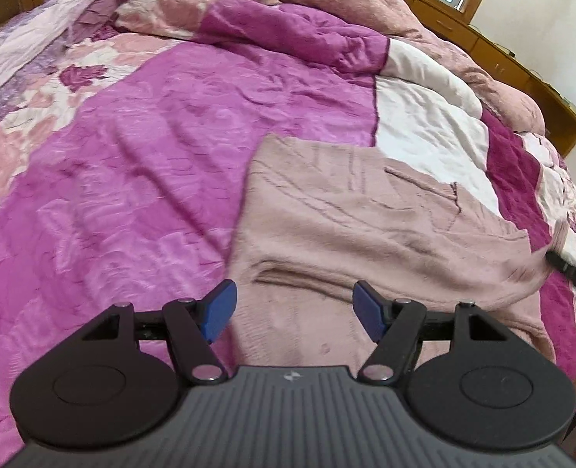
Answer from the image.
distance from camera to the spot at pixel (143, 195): 25 centimeters
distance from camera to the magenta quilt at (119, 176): 25 centimeters
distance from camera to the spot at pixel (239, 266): 21 centimeters
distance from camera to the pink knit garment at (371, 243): 27 centimeters
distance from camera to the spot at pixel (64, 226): 21 centimeters
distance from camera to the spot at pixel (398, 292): 25 centimeters
